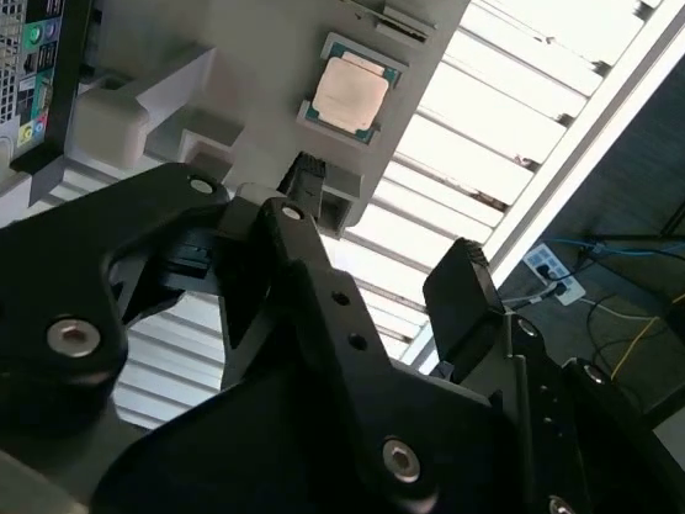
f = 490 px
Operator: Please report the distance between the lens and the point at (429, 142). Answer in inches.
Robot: 14.1 inches.
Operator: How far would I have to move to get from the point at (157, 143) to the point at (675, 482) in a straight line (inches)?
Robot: 14.5 inches.
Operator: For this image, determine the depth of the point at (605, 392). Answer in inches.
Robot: 4.3 inches.
